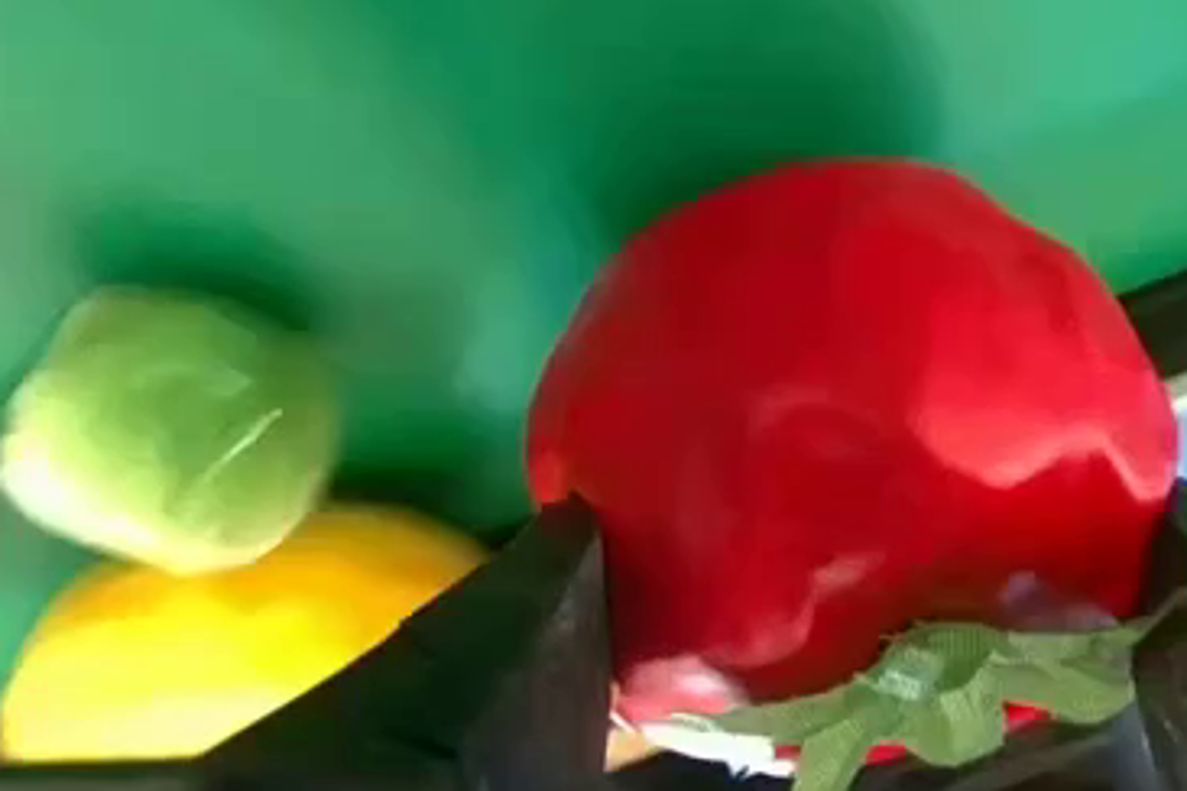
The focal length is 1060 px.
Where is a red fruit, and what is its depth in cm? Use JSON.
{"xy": [857, 419], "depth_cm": 8.8}
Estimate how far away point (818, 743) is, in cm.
9.3
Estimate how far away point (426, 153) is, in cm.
11.3
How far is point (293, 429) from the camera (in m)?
0.115
